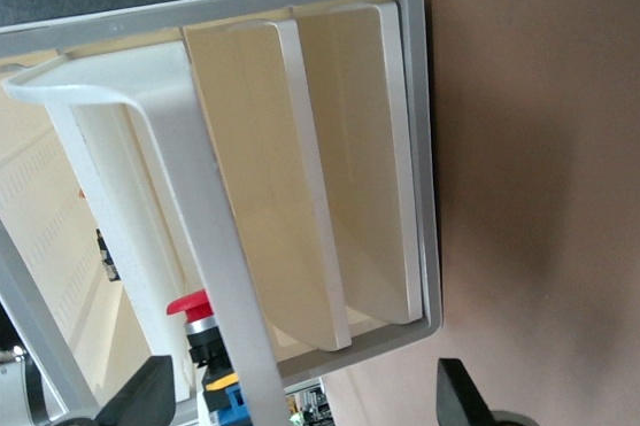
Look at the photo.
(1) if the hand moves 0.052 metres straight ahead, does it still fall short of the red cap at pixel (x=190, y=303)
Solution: yes
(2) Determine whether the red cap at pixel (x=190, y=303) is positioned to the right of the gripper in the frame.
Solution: no
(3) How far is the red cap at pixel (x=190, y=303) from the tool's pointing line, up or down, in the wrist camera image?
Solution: 0.008 metres up
